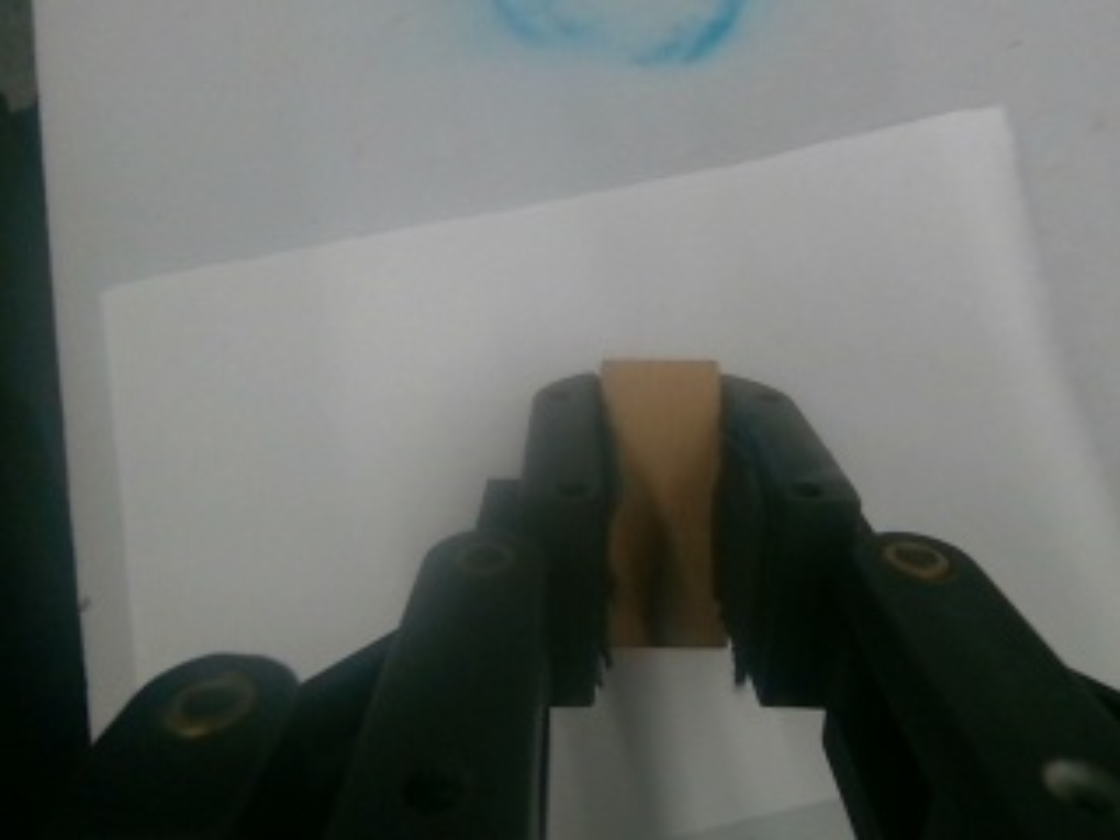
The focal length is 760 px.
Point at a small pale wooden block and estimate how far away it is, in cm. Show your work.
Pixel: (659, 393)
Endpoints: (660, 360), (668, 644)
Size in the image = √((668 − 660)² + (644 − 360)²) = 284 px
Real size ≈ 3.6 cm
Depth = focal length × real size ÷ size in the image = 760 × 3.6 ÷ 284 = 9.6 cm
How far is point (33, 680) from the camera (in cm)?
11.5
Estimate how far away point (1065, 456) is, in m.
0.120
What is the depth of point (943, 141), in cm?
13.3
